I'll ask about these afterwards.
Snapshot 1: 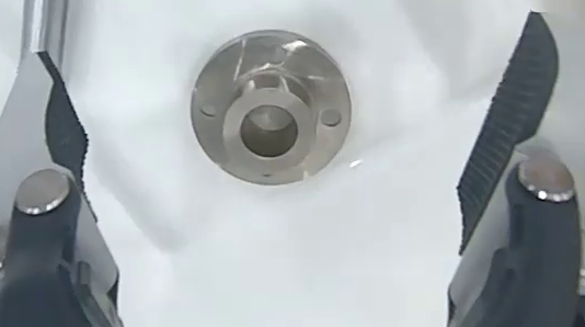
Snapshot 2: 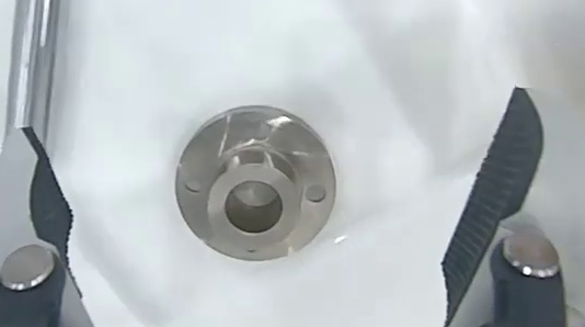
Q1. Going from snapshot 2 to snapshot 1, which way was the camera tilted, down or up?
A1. Down.

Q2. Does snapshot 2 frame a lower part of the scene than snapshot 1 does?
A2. No.

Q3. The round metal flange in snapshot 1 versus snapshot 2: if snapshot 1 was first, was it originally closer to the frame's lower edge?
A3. No.

